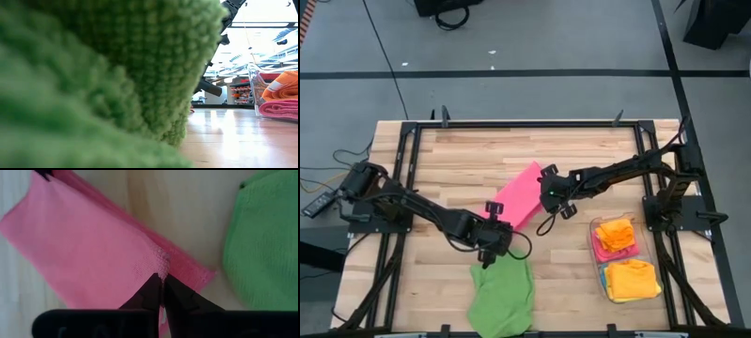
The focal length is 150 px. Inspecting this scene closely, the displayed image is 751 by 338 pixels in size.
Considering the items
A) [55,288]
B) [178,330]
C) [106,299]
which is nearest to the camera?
[178,330]

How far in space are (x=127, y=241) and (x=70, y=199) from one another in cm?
11.0

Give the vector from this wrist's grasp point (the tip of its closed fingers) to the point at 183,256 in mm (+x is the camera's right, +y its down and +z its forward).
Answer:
(23, -17, 44)

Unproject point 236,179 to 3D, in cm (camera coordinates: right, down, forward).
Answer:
(8.3, -7.2, 14.2)

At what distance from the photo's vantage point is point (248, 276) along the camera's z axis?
0.426ft

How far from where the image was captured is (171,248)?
15.8 centimetres

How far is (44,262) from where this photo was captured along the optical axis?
22.9cm

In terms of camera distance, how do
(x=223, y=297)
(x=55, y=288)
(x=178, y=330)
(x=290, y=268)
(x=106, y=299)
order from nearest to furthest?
(x=178, y=330) → (x=290, y=268) → (x=223, y=297) → (x=106, y=299) → (x=55, y=288)

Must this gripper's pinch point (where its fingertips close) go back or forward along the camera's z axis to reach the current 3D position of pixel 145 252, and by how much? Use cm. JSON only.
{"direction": "forward", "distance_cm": 5.1}

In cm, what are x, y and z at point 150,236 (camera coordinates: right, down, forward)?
(0.0, -2.0, 16.7)

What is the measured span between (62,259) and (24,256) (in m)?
0.09

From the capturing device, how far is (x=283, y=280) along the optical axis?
120 millimetres

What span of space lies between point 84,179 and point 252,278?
23.2 cm

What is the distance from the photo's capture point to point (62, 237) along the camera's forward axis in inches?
8.56

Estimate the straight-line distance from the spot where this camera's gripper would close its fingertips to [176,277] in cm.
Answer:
4.8

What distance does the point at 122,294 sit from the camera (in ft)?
0.60

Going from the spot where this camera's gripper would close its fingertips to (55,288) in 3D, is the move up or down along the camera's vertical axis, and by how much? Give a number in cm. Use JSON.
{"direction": "down", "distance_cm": 2.9}

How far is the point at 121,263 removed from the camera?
181 millimetres

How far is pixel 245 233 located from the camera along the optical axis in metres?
0.13

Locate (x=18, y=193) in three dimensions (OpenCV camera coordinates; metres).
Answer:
(-0.228, -0.107, 0.258)

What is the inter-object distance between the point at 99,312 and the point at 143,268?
0.428 ft

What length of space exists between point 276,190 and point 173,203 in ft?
0.29

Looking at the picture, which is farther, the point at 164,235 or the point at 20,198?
the point at 20,198

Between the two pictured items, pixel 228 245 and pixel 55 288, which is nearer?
pixel 228 245

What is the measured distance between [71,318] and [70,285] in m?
0.20

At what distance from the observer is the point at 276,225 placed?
0.12 meters

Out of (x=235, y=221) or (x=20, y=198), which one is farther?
(x=20, y=198)
